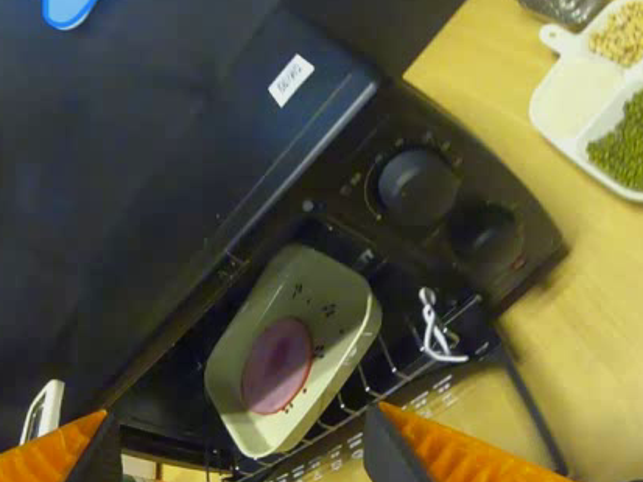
depth reading for the control knobs at (414, 185): 198 millimeters
farther object (the surface at (78, 461) | the surface at (61, 136)): The surface at (61, 136)
the surface at (489, 195) distance to camera: 225 millimeters
farthest of the surface at (618, 235) and the surface at (77, 429): The surface at (618, 235)
the surface at (614, 216) observed depth: 244 millimeters
